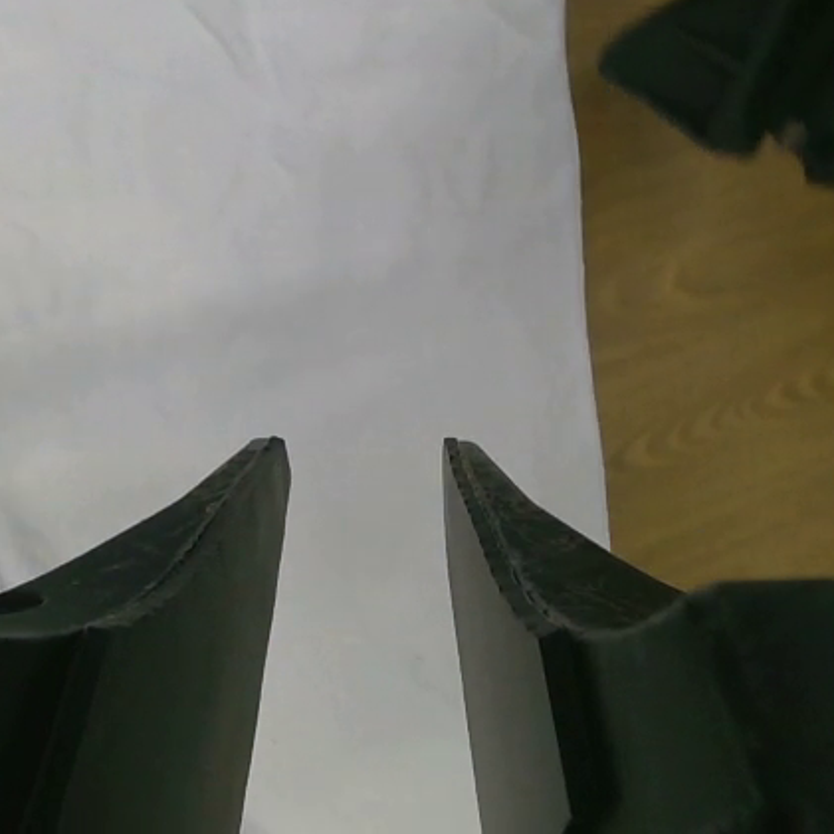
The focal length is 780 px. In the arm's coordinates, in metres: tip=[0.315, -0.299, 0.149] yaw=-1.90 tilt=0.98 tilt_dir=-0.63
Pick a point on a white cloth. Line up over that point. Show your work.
White cloth: pixel (147, 175)
Spot straight below the gripper: (226, 427)
Gap right in the image ~ -0.028 m
Gap up in the image ~ 0.087 m
Image right, in the arm's axes = (cos(yaw), sin(yaw)) = (cos(-1.90), sin(-1.90)) = (-0.323, -0.946)
Image up, in the arm's axes = (-sin(yaw), cos(yaw)) = (0.946, -0.323)
Move = gap right * image right + gap up * image up = -0.028 * (-0.323, -0.946) + 0.087 * (0.946, -0.323) = (0.091, -0.002) m
New position = tip + move = (0.315, -0.299) + (0.091, -0.002) = (0.406, -0.301) m
Distance to move = sqrt(0.091**2 + (-0.002)**2) = 0.091 m
Lined up before moving (within 0.02 m)? 0.091 >= 0.02, so no
